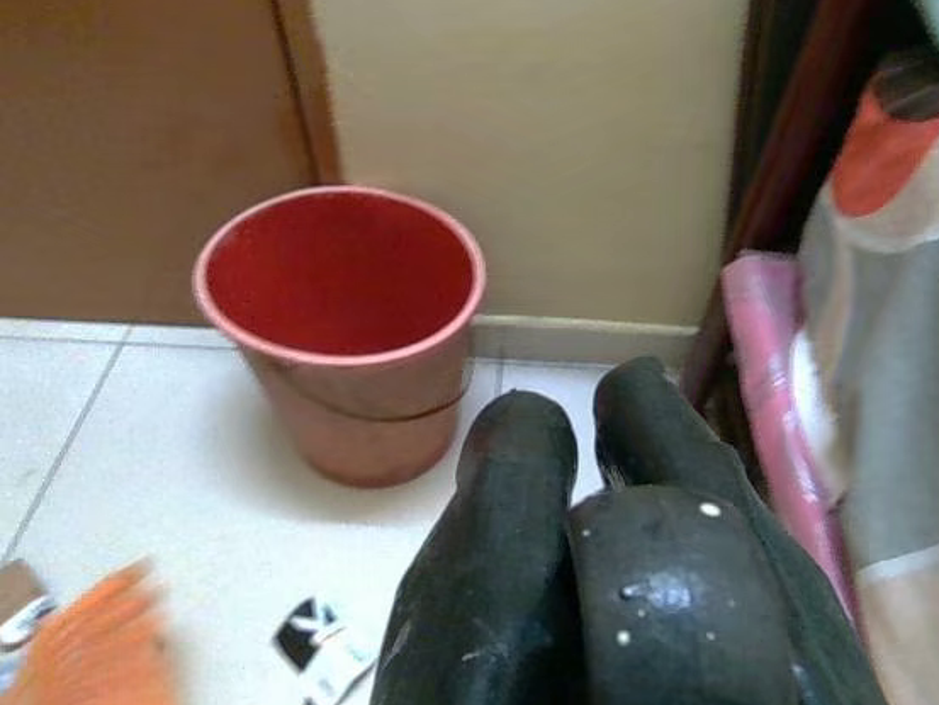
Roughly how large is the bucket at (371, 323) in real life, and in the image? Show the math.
Actual size ≈ 34.1 cm
Edge pixels: (284, 196), (451, 439)
Size in pixels = √((451 − 284)² + (439 − 196)²) = 295 px
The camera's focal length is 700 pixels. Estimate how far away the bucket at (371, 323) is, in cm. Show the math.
Distance = focal length × actual size / size in pixels = 700 × 34.1 / 295 = 80.9 cm
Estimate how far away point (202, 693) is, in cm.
72.0
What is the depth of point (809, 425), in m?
0.55
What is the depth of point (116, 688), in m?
0.59
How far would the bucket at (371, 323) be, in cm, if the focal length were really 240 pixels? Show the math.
Distance = focal length × actual size / size in pixels = 240 × 34.1 / 295 = 27.7 cm
